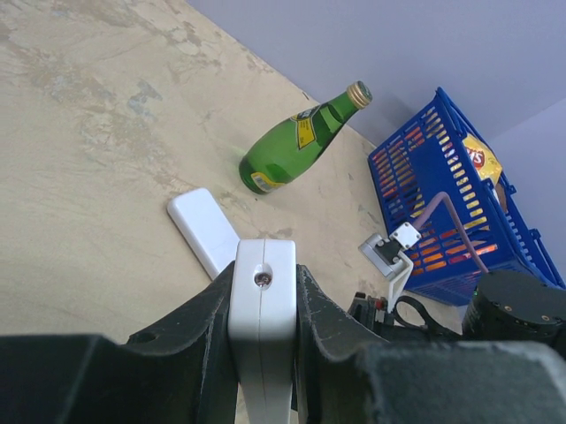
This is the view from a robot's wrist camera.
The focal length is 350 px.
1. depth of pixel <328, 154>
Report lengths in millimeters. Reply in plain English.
Measured from the camera, pixel <328, 154> is 672mm away.
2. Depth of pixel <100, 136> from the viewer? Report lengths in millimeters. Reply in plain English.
Measured from the camera, pixel <100, 136> is 331mm away.
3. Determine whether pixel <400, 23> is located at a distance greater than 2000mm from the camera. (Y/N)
N
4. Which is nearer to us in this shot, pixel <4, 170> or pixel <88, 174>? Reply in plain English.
Comparing how far pixel <4, 170> and pixel <88, 174> are from the camera, the nearer is pixel <4, 170>.
